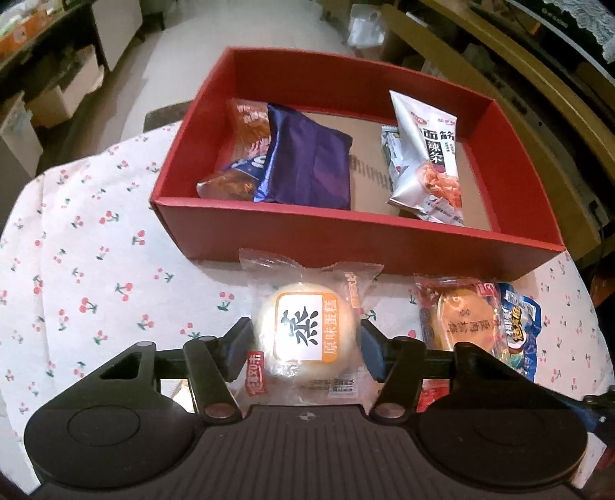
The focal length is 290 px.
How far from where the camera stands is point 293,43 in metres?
0.900

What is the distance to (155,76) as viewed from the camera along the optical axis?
0.744 meters

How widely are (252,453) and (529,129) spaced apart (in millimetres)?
442

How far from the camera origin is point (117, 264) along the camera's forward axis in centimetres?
18.0

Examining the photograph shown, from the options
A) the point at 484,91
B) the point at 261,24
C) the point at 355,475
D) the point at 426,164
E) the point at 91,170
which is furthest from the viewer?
the point at 261,24

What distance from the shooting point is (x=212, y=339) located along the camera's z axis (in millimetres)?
106

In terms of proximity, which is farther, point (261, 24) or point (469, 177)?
point (261, 24)

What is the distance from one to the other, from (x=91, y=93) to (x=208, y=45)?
0.564 m

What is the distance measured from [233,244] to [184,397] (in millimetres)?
98

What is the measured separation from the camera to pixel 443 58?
1.263ft

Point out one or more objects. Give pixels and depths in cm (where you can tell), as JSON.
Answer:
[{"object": "silver spicy-strip bag", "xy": [427, 157], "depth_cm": 19.3}, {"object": "purple packet", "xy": [308, 161], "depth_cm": 18.8}, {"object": "clear-wrapped round steamed cake", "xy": [308, 338]}, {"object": "cherry-print tablecloth", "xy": [88, 238], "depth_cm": 18.3}, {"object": "red-edged wrapper", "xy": [461, 315], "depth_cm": 16.9}, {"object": "blue packet", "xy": [519, 330], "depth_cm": 17.6}]

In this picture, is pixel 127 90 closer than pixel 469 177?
No

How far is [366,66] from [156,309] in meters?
0.266

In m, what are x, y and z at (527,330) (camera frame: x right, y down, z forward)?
(0.179, 0.057, 0.178)

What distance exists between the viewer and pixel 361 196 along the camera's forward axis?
0.743 ft

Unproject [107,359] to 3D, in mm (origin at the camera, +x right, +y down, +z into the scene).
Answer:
(-135, 67, 152)

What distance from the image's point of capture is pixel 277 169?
174 mm

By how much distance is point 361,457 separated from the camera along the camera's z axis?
0.046 m
